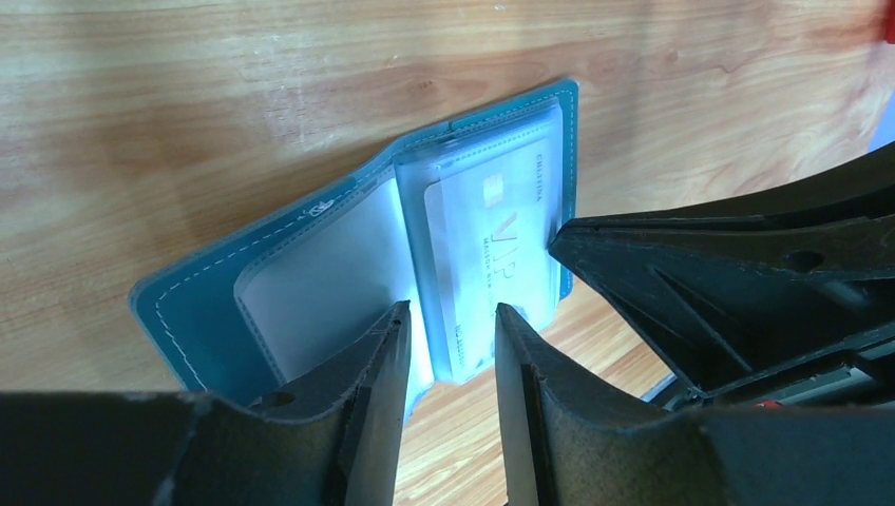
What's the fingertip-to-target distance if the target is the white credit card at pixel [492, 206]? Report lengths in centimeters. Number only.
3.8
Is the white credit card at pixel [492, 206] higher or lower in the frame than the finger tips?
higher
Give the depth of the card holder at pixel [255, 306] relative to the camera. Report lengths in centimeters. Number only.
12.7
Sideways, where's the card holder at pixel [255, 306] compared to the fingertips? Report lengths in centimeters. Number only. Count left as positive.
5.4
